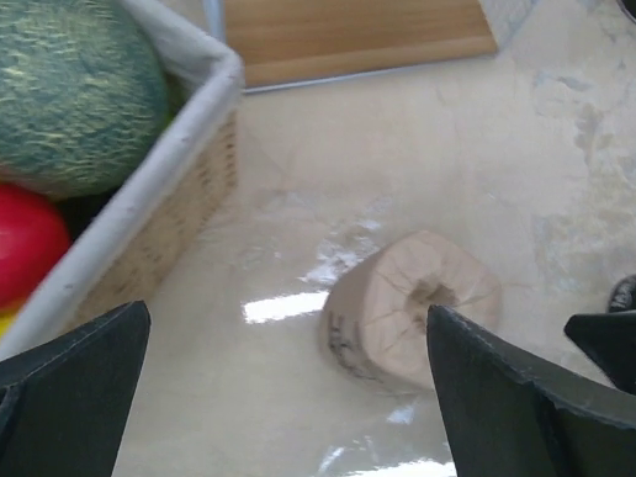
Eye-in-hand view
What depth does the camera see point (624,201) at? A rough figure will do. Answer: Relative to the camera, point (624,201) sits at a depth of 50 centimetres.
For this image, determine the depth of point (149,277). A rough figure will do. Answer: Seen from the camera, point (149,277) lies at a depth of 37 centimetres.
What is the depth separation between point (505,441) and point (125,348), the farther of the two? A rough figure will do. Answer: The distance from the camera to point (125,348) exceeds that to point (505,441) by 4 centimetres.
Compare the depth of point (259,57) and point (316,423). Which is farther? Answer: For point (259,57) versus point (316,423), the deeper object is point (259,57).
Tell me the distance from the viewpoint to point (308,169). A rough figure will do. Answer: Measured from the camera, point (308,169) is 46 centimetres away.
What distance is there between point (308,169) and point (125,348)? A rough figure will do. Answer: The actual distance between point (308,169) and point (125,348) is close to 34 centimetres.
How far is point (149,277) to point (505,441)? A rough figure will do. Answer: The estimated distance from point (505,441) to point (149,277) is 32 centimetres.
